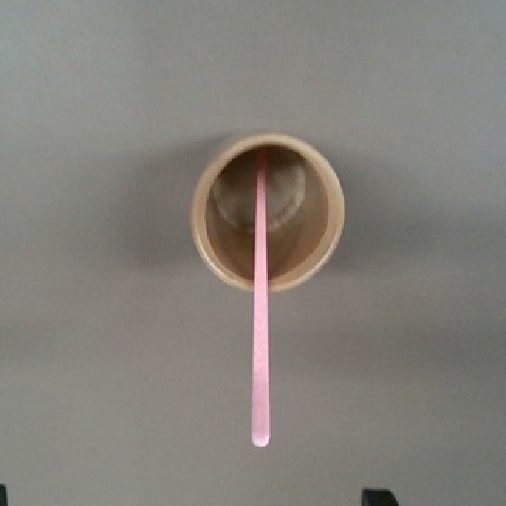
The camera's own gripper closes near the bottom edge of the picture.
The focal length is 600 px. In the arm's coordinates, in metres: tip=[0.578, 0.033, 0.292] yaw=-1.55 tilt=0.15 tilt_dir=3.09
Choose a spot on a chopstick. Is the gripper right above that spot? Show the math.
Chopstick: at (260, 328)
Spot straight below the gripper: (215, 263)
Gap right in the picture ≈ 0.026 m
Gap up in the picture ≈ 0.000 m
Picture right, in the arm's axes = (cos(yaw), sin(yaw)) = (cos(-1.55), sin(-1.55)) = (0.021, -1.000)
Picture up, in the arm's axes = (-sin(yaw), cos(yaw)) = (1.000, 0.021)
Move = gap right · picture right + gap up · picture up = 0.026 · (0.021, -1.000) + 0.000 · (1.000, 0.021) = (0.001, -0.026) m
Goal = tip + move = (0.578, 0.033) + (0.001, -0.026) = (0.579, 0.007) m
Distance to move = √(0.001² + (-0.026)²) = 0.026 m
Lined up (within 0.02 m)? 0.026 ≥ 0.02, so no
